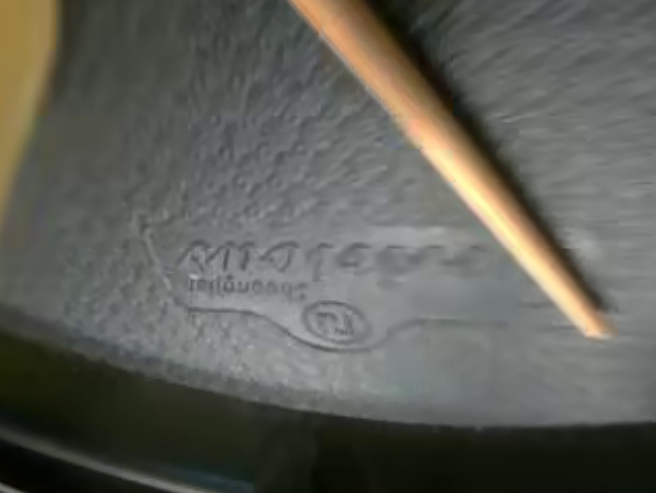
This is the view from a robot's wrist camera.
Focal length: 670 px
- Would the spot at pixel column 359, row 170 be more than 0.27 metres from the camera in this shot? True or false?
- False.
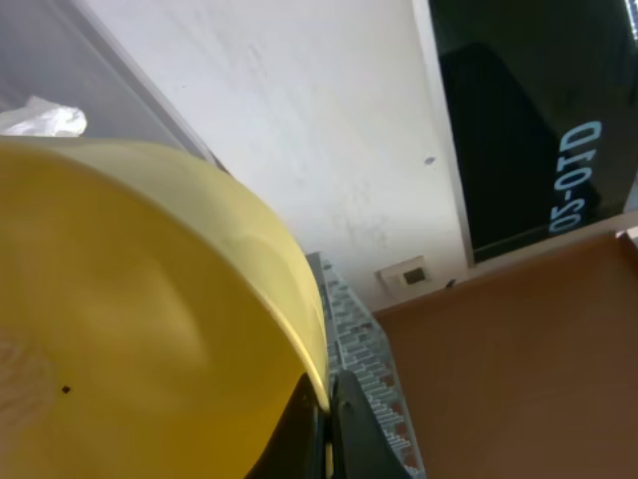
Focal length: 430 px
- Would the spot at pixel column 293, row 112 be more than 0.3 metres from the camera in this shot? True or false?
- True.
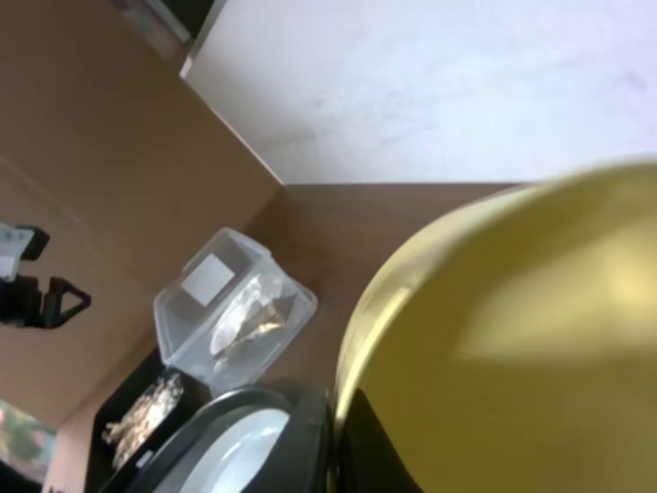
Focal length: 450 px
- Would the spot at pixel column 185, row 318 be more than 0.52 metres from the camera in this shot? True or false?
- True.
